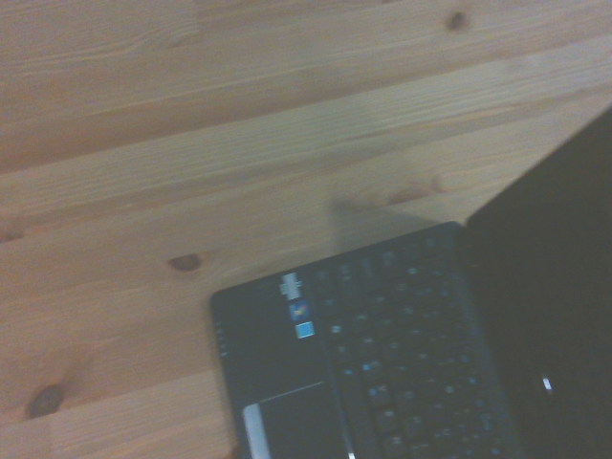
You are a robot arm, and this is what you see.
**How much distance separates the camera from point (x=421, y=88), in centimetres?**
50.1

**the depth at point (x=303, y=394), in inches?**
16.3

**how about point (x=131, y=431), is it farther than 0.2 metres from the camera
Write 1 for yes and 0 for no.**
1

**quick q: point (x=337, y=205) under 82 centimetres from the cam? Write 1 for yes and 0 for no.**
1

